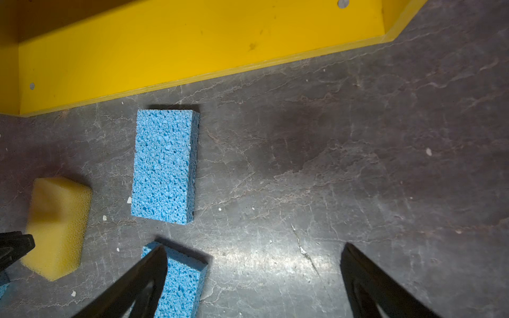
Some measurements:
Q1. I'd like the distance from the camera to the blue sponge at (167, 129). In centimeters, please. No need to be exact. Reply in plain English.
A1. Estimated at 20 cm.

Q2. What length does the blue sponge at (167, 129) have? In centimeters, please. No need to be exact. Reply in plain English.
A2. It's about 12 cm long.

Q3. How much is the distance from the blue sponge at (167, 129) to the yellow sponge at (61, 198)? In centimeters, please. No need to be exact. Reply in plain English.
A3. Looks like 17 cm.

